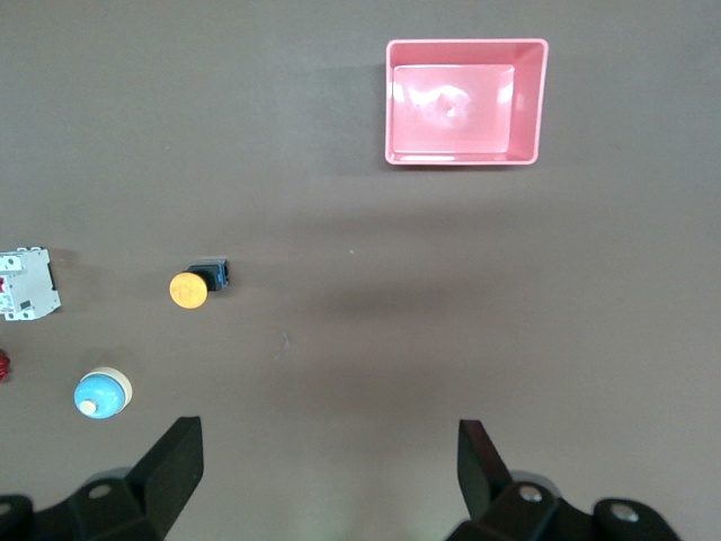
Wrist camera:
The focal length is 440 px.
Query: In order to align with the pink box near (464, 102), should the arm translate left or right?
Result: Right
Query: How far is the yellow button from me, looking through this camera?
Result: 17.7 inches
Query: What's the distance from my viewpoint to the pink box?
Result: 18.2 inches
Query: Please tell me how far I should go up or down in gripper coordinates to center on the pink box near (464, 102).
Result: 8.1 inches up
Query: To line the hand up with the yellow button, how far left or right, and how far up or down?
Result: 6.6 inches to the left / 0.4 inches up
